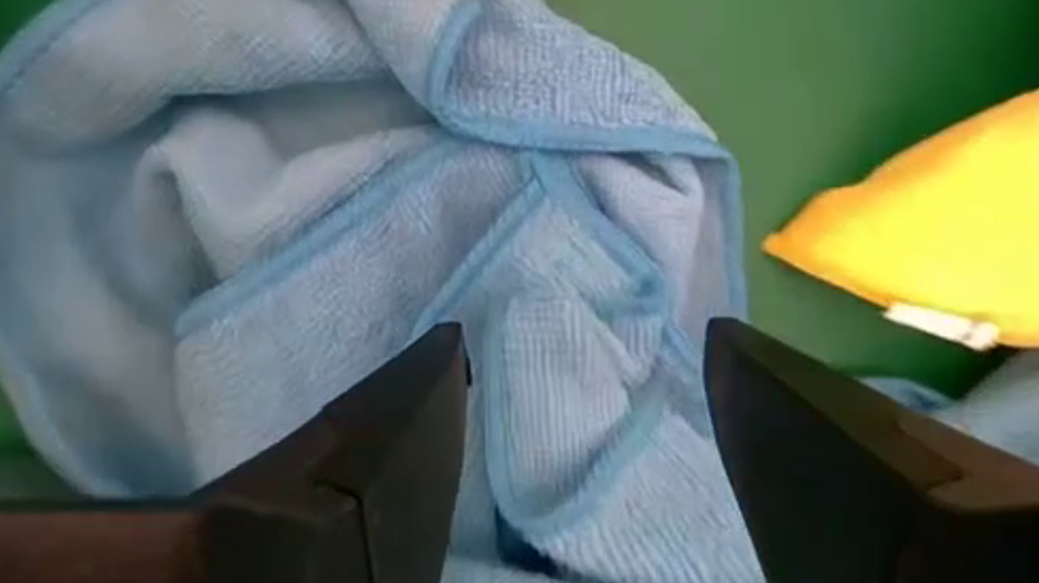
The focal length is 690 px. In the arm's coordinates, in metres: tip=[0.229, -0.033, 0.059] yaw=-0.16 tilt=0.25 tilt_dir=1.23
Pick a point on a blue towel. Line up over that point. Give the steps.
Blue towel: at (473, 269)
Going straight down, the gripper lands at: (557, 310)
Offset right in the image ≈ -0.018 m
Offset up in the image ≈ 0.009 m
Image right, in the arm's axes = (cos(yaw), sin(yaw)) = (cos(-0.16), sin(-0.16)) = (0.987, -0.159)
Image up, in the arm's axes = (-sin(yaw), cos(yaw)) = (0.159, 0.987)
Move = offset right × image right + offset up × image up = -0.018 × (0.987, -0.159) + 0.009 × (0.159, 0.987) = (-0.016, 0.012) m
Target = tip + move = (0.229, -0.033) + (-0.016, 0.012) = (0.213, -0.021) m
Length of the move = √((-0.016)² + 0.012²) = 0.02000 m
Lined up before moving (within 0.02 m)? 0.02000 ≥ 0.02, so no
